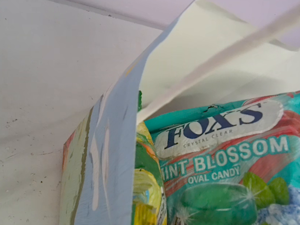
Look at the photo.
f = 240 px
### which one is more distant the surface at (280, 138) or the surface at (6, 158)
The more distant is the surface at (6, 158).

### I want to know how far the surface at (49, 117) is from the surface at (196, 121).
~25.1 centimetres

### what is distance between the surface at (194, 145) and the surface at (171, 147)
I get 1.9 centimetres.

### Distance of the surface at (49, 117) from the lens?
Maybe 35.6 centimetres.

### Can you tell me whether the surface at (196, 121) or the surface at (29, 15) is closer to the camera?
It's the surface at (196, 121).

